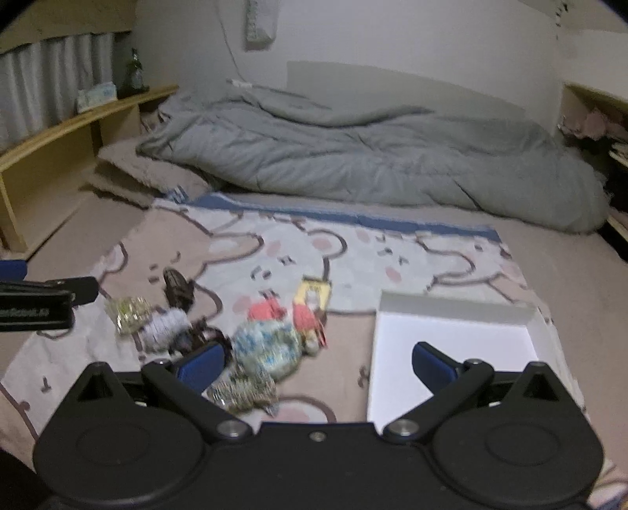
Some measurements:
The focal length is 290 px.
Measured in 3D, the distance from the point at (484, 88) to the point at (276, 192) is 1.113m.
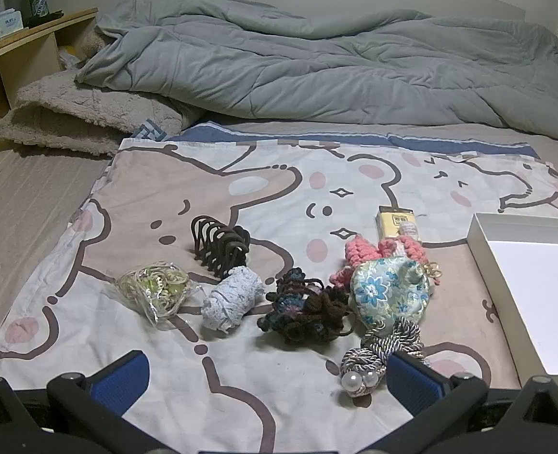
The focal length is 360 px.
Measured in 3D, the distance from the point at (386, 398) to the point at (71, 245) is 0.448m.
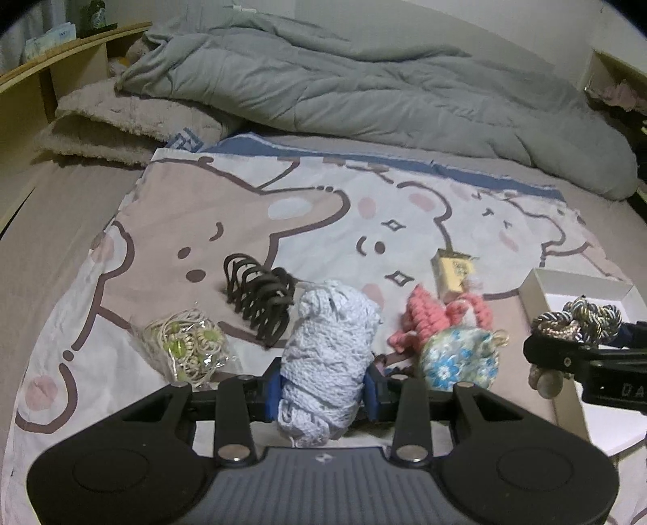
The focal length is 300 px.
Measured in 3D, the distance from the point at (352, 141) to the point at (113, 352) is 0.622m.
